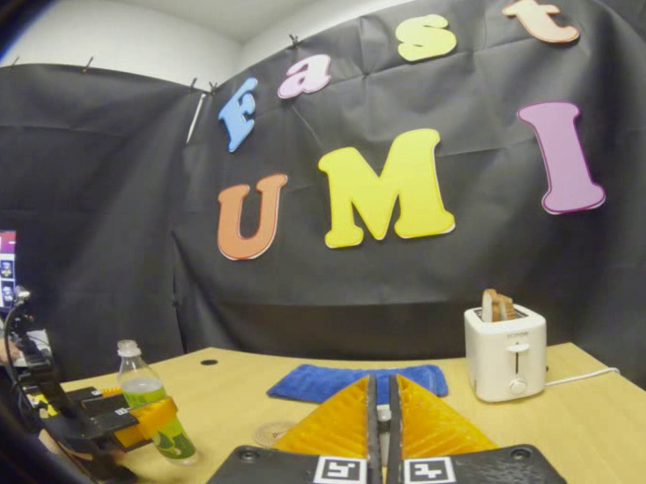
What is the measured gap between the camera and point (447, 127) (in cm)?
65.9

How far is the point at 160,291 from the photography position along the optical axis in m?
1.048

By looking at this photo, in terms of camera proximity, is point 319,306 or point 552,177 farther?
point 319,306

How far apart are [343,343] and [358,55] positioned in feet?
3.490

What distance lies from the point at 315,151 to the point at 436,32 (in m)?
0.634

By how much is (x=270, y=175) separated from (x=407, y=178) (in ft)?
1.509

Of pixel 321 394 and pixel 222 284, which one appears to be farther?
pixel 222 284

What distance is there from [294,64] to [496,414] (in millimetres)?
1415

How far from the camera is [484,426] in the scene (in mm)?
310

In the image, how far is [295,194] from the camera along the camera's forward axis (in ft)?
2.887

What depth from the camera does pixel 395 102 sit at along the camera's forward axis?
0.763 metres

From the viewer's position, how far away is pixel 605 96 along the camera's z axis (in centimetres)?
38.5

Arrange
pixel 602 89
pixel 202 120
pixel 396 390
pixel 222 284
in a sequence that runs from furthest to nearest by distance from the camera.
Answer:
pixel 202 120 → pixel 222 284 → pixel 602 89 → pixel 396 390

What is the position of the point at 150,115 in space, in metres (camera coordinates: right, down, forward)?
(-0.885, -0.678, 1.173)

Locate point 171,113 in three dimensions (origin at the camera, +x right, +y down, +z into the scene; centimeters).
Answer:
(-79.9, -71.0, 125.1)

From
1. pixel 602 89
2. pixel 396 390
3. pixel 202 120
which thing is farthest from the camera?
pixel 202 120

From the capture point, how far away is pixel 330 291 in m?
0.766

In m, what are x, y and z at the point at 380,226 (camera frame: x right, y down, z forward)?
(0.138, -0.043, 0.723)

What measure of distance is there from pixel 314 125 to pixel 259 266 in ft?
1.720

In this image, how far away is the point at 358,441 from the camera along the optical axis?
8.2 cm

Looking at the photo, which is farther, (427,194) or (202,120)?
(202,120)

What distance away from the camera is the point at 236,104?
1184mm

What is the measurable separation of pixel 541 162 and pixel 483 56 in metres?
0.434
